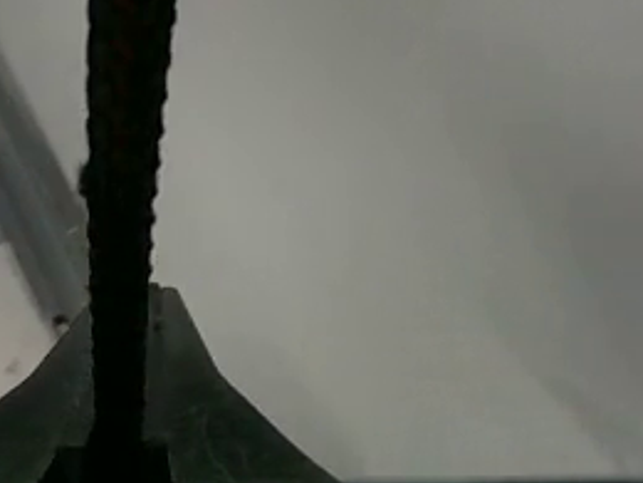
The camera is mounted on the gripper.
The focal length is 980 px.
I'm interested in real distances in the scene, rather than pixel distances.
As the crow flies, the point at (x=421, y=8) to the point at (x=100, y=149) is 22 cm.
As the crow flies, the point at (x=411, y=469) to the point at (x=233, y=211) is 9 cm.
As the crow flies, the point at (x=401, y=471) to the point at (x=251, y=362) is 6 cm.
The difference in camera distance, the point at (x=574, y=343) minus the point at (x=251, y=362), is -5 cm.
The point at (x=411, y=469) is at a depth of 25 cm.
